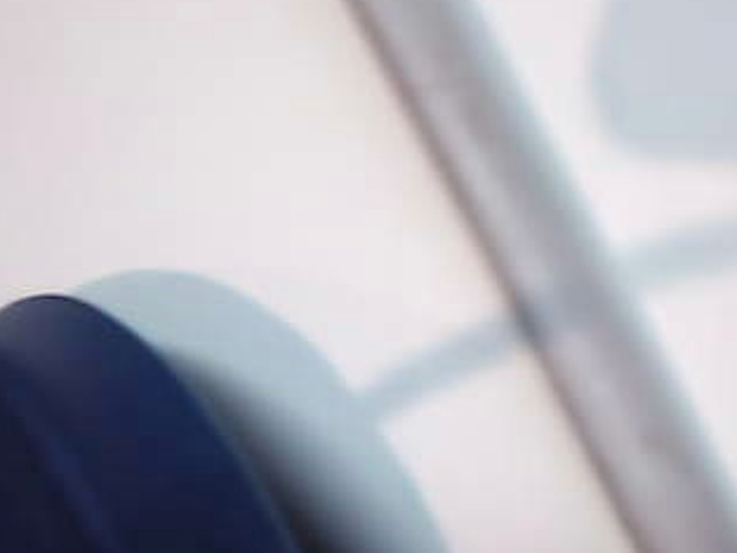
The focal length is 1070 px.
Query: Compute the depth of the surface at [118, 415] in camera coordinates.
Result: 9.8 cm.
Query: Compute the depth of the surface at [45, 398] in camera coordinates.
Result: 10.1 cm.
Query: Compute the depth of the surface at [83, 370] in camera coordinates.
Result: 10.3 cm.
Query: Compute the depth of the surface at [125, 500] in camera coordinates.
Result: 9.2 cm.
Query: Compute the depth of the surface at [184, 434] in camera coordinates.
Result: 9.8 cm.
